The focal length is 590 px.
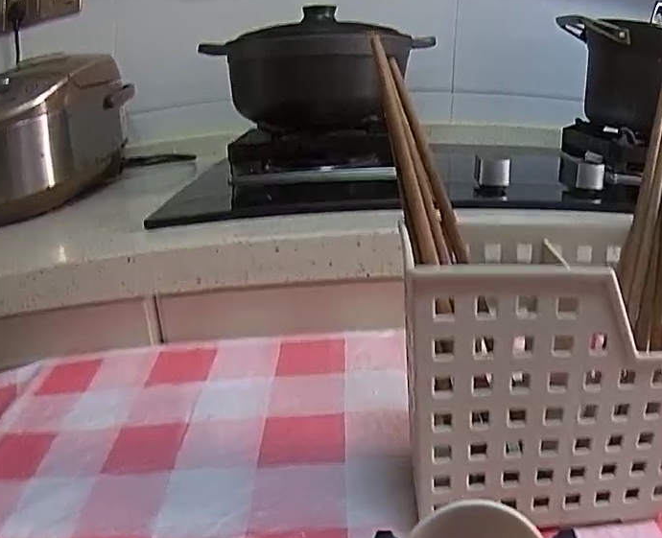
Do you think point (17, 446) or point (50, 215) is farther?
point (50, 215)

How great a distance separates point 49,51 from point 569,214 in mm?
970

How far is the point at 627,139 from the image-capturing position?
681mm

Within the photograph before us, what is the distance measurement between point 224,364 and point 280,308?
70 millimetres

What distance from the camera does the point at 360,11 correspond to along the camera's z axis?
3.183 ft

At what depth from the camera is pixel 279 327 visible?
0.522 metres

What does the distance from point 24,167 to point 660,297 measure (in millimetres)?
721

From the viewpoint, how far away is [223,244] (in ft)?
1.585

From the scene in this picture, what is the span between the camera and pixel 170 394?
44.6cm

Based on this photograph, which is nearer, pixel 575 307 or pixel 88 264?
pixel 575 307

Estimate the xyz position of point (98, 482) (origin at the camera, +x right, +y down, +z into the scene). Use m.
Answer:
(-0.157, 0.126, 0.347)

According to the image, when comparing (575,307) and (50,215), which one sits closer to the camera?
(575,307)

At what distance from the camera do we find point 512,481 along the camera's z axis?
259 millimetres

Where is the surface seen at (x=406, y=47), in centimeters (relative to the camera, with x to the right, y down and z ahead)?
(7.9, -27.8, 70.1)

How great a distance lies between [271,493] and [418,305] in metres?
0.163

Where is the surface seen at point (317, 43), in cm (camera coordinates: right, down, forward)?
(-2.7, -25.5, 64.0)

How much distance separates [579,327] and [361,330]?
30.4 cm

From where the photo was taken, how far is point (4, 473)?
36.5 cm

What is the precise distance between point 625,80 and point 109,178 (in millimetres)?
749

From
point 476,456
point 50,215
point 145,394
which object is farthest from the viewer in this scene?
point 50,215

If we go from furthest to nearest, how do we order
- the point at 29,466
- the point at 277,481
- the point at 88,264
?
the point at 88,264 → the point at 29,466 → the point at 277,481

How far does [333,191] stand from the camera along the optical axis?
62.9 centimetres

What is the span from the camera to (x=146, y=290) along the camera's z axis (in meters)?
0.495
